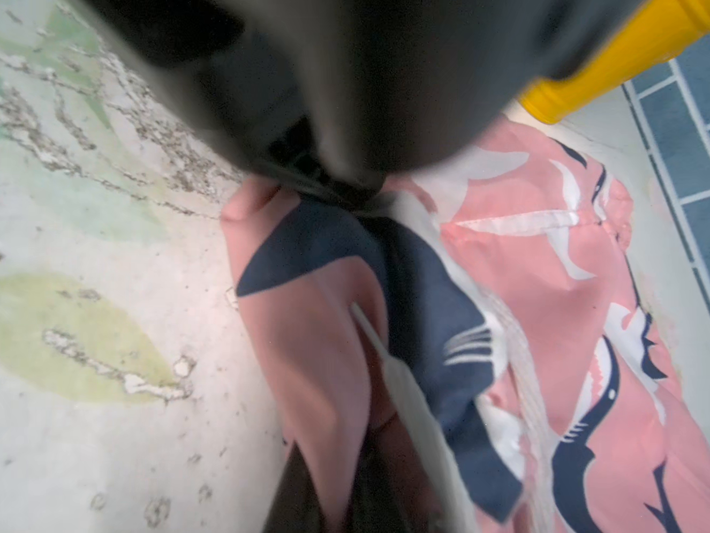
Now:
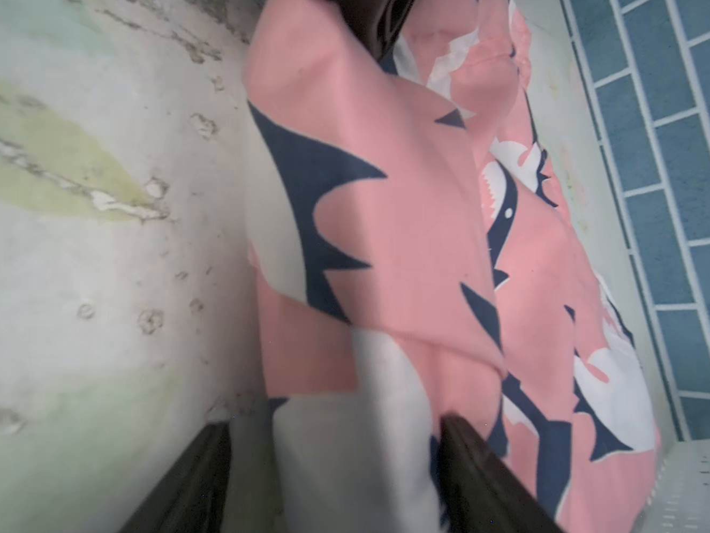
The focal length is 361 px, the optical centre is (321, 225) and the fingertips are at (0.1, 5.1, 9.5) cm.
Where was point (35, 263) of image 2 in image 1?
[62, 451]
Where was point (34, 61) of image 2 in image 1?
[99, 257]
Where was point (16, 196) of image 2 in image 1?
[60, 384]
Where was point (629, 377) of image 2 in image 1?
out of view
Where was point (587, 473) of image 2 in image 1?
out of view
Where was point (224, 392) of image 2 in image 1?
out of view
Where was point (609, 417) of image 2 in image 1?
out of view
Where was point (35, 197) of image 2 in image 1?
[76, 385]
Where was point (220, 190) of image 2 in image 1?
[245, 363]
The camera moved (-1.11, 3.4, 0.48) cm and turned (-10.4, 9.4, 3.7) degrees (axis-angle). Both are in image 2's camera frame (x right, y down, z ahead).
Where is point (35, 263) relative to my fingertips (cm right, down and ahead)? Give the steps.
Match in image 1: (62, 451)
Lens distortion: small, but non-square pixels can throw off triangulation
Estimated depth ≈ 8.4 cm
Right of the camera = (x - centre x) * depth / focal length = (35 - 321) * 8.4 / 361 = -6.7 cm
Down from the camera = (y - centre y) * depth / focal length = (263 - 225) * 8.4 / 361 = 0.9 cm
Offset = (right, down, depth) - fingertips = (-6.7, 0.9, 8.4) - (0.1, 5.1, 9.5) = (-6.8, -4.2, -1.1) cm
Would closing now pinch that exact spot? no
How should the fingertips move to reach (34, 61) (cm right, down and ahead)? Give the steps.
Match in image 1: (99, 257)
Lens distortion: small, but non-square pixels can throw off triangulation
Estimated depth ≈ 9.2 cm
Right of the camera ≈ -7.4 cm
Down from the camera ≈ -3.9 cm
Offset = (right, down, depth) - fingertips = (-7.4, -3.9, 9.2) - (0.1, 5.1, 9.5) = (-7.5, -9.0, -0.3) cm
Would closing now pinch that exact spot? no
